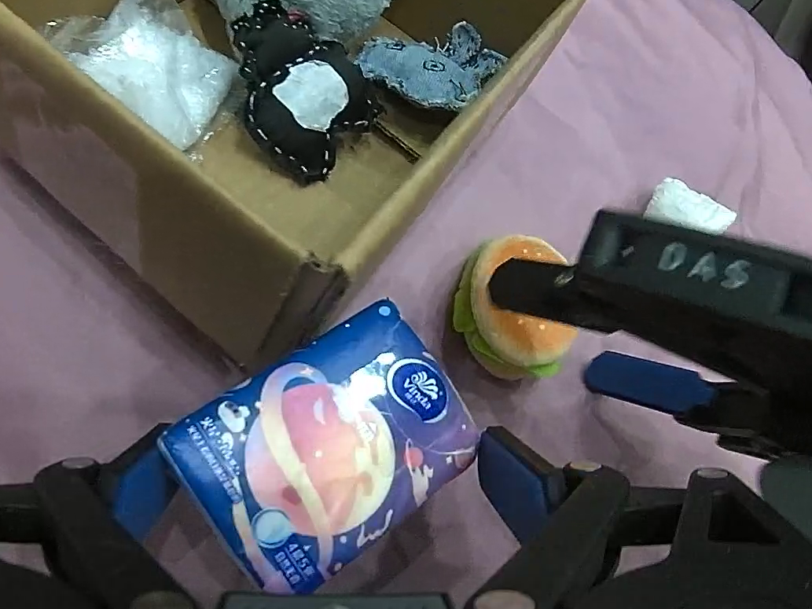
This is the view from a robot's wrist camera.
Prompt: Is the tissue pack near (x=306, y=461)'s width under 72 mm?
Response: Yes.

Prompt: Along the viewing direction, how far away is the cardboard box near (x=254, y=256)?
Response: 124 mm.

